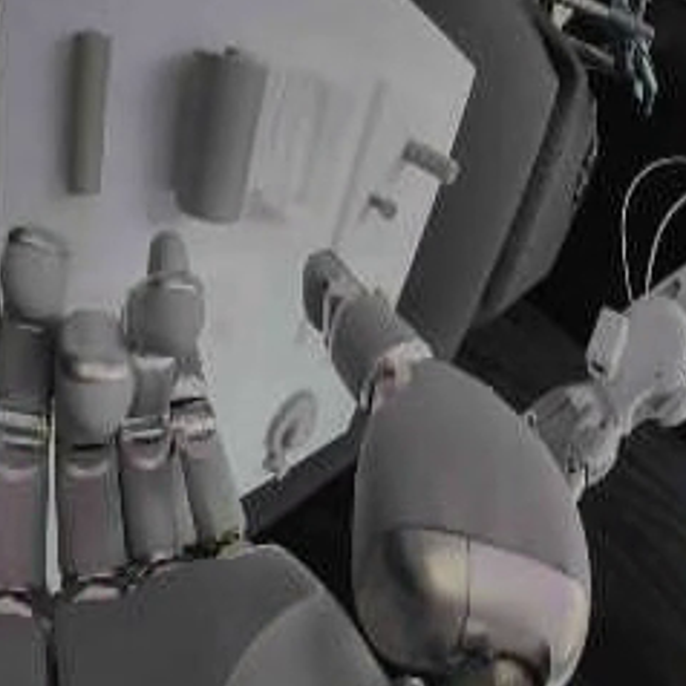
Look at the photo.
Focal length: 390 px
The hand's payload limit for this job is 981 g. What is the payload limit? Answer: 981 g
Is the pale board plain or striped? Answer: Plain
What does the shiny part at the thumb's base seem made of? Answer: Metal
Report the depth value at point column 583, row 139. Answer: 127.6 cm
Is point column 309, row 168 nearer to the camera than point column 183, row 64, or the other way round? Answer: point column 183, row 64
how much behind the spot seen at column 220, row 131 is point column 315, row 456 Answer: 35.0 cm
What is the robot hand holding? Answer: Nothing
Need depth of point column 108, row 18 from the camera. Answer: 11.0 cm
